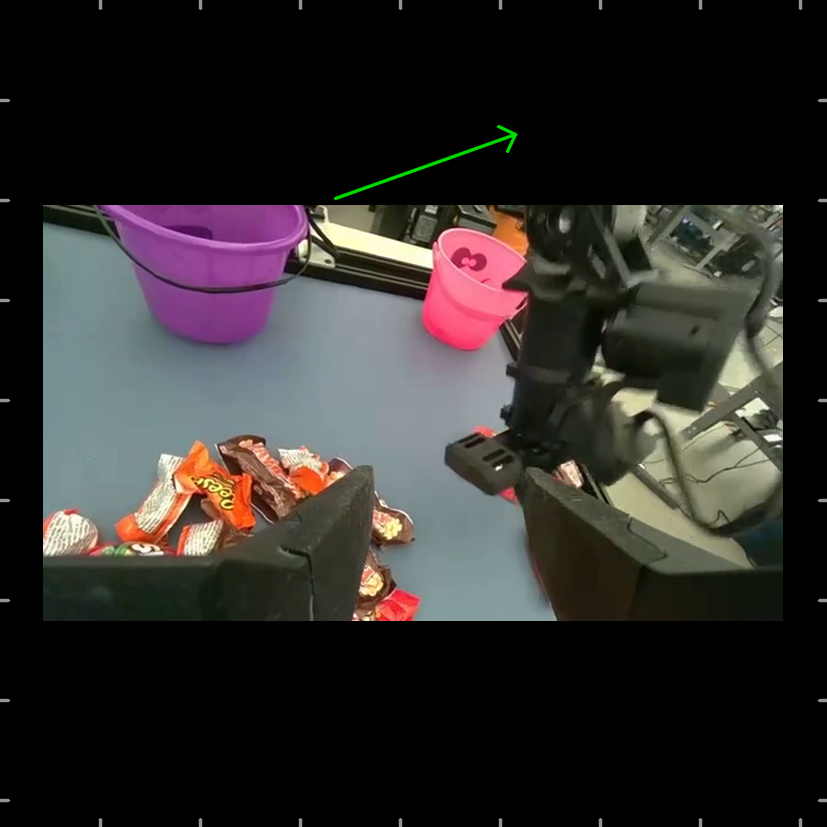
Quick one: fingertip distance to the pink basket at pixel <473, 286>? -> About 39.6 centimeters.
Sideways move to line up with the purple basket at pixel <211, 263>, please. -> Left: 17.5 centimeters.
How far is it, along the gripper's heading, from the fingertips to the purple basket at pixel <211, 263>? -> About 22.6 centimeters.
